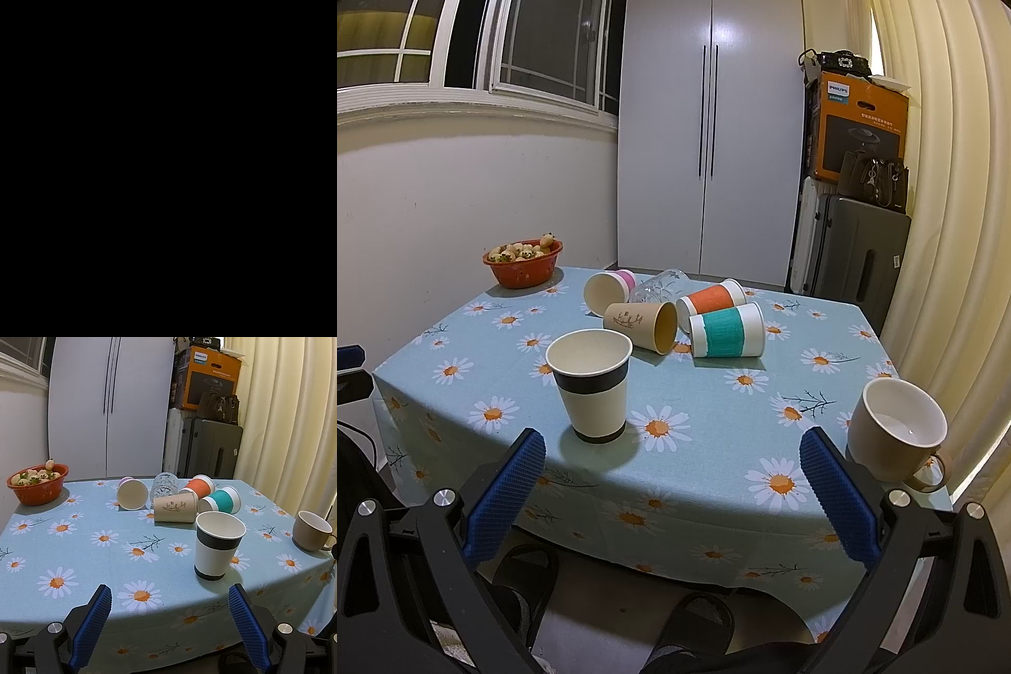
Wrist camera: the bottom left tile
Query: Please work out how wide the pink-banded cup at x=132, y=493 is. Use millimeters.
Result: About 79 millimeters.
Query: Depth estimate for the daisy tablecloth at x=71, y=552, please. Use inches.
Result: About 13.2 inches.
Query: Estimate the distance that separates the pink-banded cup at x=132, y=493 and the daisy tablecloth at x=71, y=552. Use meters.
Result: About 0.205 meters.
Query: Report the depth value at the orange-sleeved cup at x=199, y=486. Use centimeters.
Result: About 51.1 centimeters.
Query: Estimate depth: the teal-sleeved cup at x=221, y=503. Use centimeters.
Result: About 46.1 centimeters.
